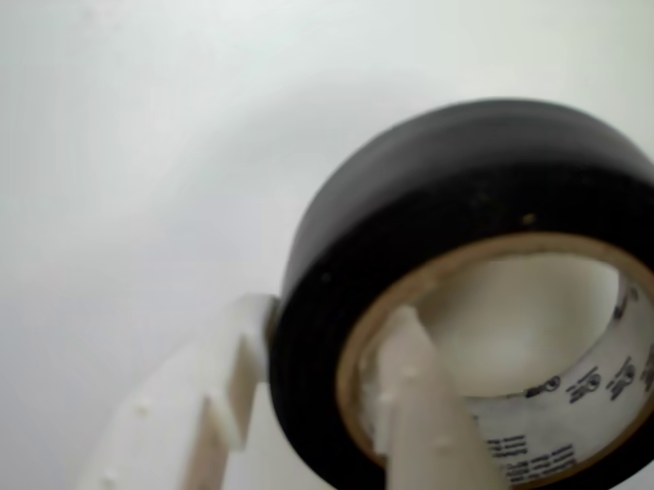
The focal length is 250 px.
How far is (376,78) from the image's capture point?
0.136 m

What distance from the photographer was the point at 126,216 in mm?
153

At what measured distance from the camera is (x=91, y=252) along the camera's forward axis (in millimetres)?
156

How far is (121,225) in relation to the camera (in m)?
0.153

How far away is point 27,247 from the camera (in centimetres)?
15.5

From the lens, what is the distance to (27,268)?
15.7 centimetres

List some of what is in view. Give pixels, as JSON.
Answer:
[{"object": "black tape roll", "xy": [409, 234]}]

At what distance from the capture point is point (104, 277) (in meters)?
0.158

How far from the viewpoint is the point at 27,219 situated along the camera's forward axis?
5.99 inches
